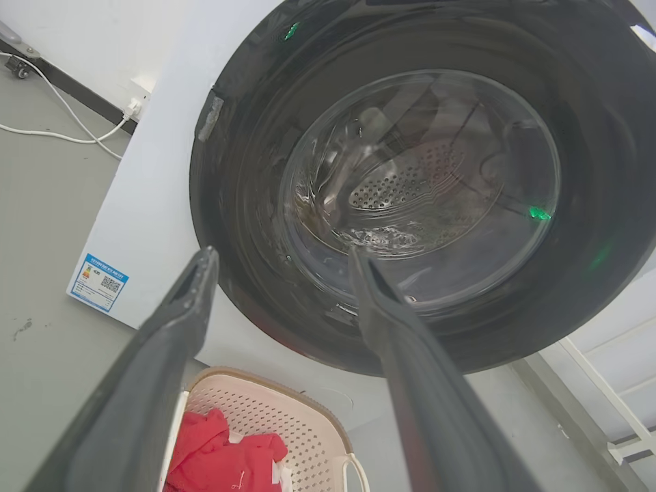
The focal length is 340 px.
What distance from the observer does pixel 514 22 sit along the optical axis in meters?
0.28

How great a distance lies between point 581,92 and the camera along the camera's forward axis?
30.6 centimetres

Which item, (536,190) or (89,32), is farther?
(89,32)

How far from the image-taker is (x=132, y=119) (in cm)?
96.4

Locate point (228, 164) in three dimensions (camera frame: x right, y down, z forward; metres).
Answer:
(-0.106, -0.087, 0.346)

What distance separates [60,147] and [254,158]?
76.6 cm

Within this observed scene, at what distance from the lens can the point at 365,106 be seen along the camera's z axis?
13.96 inches

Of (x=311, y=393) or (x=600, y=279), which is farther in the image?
(x=311, y=393)

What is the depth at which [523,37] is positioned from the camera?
284mm

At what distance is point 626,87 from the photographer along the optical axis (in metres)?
0.30

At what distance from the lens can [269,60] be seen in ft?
0.92

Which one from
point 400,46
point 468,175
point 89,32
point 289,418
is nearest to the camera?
point 400,46

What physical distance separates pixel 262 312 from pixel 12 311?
1.373 feet

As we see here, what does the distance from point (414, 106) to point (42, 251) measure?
69.4 centimetres

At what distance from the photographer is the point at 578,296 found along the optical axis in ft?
1.34

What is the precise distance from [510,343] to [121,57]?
1126 millimetres

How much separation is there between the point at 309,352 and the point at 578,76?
0.44 m

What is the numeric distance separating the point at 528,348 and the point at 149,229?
20.57 inches

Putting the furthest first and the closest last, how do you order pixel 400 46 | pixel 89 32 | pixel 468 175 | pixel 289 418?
pixel 89 32 > pixel 289 418 > pixel 468 175 > pixel 400 46

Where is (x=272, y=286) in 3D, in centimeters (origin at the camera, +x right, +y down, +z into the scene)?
(-7.7, 5.6, 45.6)

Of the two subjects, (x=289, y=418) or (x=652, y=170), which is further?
(x=289, y=418)

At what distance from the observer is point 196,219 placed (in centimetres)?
38.6

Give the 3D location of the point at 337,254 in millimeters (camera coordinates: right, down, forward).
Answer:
(13, 12, 494)
